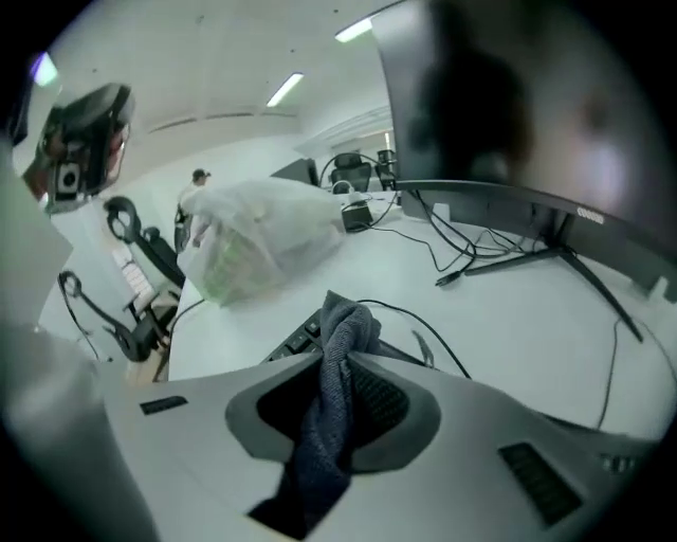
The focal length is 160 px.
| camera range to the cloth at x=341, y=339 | 10.2 cm. |
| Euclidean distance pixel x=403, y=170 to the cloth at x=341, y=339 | 28.7 cm. |
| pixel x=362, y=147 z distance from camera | 311.1 cm. |
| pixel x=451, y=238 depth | 28.8 cm. |
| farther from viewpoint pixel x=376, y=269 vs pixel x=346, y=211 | Pixel x=346, y=211. |
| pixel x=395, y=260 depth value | 26.4 cm. |
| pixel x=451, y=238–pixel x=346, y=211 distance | 26.6 cm. |
